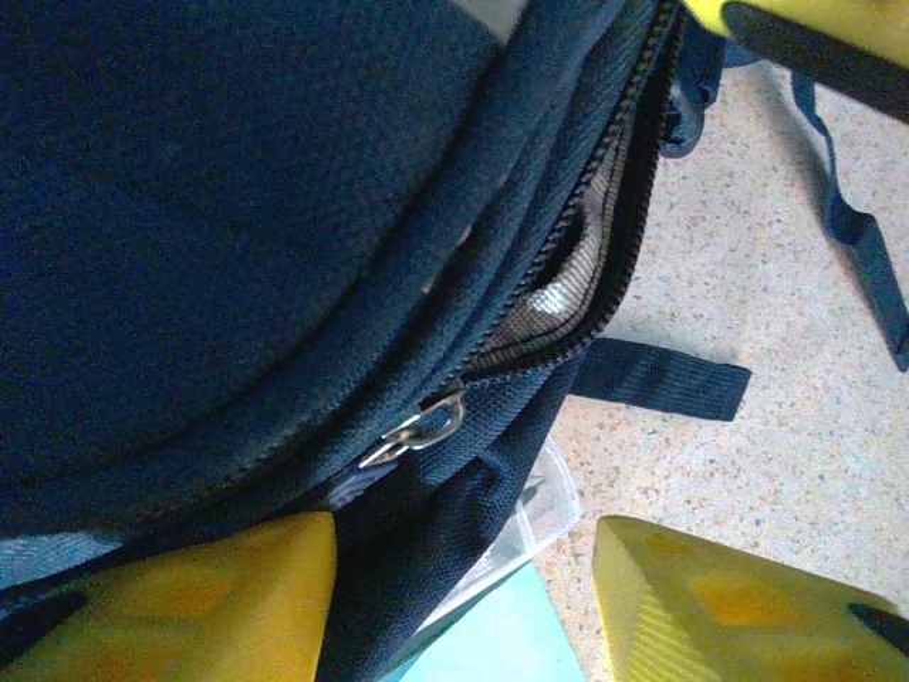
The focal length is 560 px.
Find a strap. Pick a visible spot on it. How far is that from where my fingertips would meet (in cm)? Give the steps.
Where the fingertips would meet: at (461, 543), depth ≈ 9.3 cm
Strap: at (639, 375), depth ≈ 22.1 cm
Ahead = object depth − fingertip depth = 22.1 − 9.3 = 12.8 cm
Right of the fingertips ≈ 7.3 cm
Down from the fingertips ≈ -2.0 cm
Straight-line distance = √(ahead² + right² + down²) = √(12.8² + 7.3² + (-2.0)²) = 14.9 cm
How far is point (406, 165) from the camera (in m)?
0.064
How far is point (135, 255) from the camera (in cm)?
6.5
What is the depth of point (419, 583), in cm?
10.2
